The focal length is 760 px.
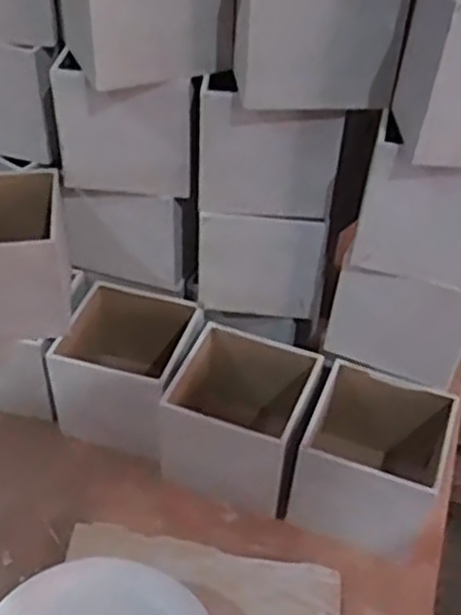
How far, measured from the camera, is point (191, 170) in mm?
651

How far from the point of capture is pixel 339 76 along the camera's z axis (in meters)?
0.582

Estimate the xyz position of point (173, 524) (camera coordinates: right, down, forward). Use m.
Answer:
(-0.051, 0.193, 0.671)

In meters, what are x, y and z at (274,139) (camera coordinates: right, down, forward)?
(0.034, -0.128, 0.593)

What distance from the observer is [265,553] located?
64.6cm

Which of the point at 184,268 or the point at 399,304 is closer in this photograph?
the point at 399,304

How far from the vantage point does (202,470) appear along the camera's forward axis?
678 millimetres

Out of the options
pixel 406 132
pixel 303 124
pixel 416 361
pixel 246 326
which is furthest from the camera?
pixel 246 326

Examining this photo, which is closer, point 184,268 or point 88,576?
point 88,576

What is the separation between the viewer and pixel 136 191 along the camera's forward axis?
27.13 inches

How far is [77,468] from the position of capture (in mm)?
703

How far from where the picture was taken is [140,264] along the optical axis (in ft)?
2.402

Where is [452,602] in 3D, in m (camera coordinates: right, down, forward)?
(0.383, 0.510, 1.308)

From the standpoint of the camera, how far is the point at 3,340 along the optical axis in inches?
27.17

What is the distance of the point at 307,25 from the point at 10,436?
0.460m

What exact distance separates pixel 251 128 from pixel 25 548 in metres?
0.397

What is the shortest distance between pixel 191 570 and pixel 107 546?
0.238 feet

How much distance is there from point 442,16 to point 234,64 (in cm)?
17.8

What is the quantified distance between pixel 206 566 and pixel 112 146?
365 millimetres

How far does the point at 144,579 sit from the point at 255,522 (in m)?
0.134

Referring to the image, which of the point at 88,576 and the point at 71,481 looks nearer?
the point at 88,576

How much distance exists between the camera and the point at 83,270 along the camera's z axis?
75.4 centimetres

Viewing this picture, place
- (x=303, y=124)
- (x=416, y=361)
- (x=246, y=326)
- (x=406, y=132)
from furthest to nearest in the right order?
(x=246, y=326) → (x=416, y=361) → (x=303, y=124) → (x=406, y=132)
